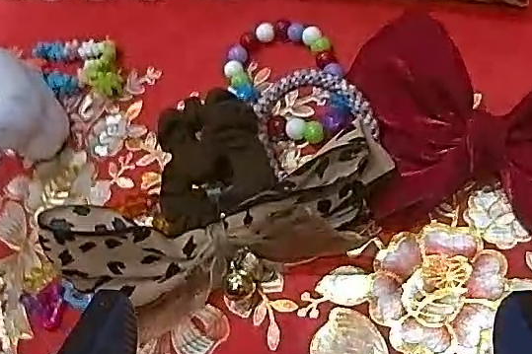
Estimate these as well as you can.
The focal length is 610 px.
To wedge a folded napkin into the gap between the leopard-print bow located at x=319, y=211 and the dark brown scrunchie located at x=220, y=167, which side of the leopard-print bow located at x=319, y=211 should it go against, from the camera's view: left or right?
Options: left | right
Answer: left
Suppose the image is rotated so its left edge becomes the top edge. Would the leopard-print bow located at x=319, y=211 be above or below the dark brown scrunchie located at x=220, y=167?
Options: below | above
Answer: below
